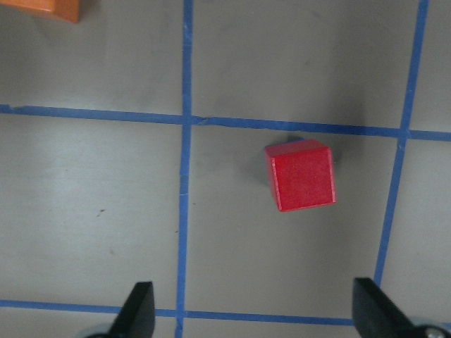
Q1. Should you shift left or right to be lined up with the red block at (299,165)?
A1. Right.

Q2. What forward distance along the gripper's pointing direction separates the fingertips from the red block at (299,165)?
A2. About 11.5 cm.

